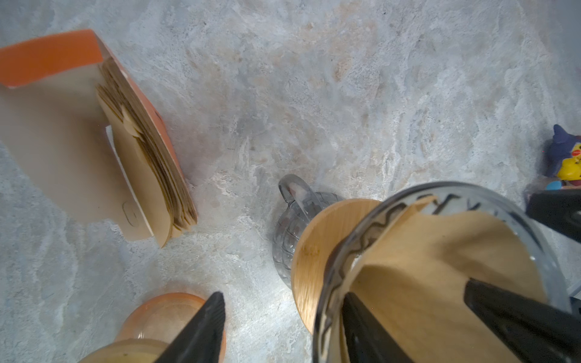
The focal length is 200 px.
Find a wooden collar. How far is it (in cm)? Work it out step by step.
Pixel: (314, 251)
Edges: (296, 305), (351, 199)
Apparent size = √((351 - 296)² + (305 - 199)²) = 119 px
Physical size ≈ 7.5 cm
Depth = focal length × physical size / apparent size = 200 × 7.5 / 119 = 12.6 cm
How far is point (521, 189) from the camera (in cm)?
30.4
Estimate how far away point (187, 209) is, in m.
0.18
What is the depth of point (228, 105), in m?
0.23
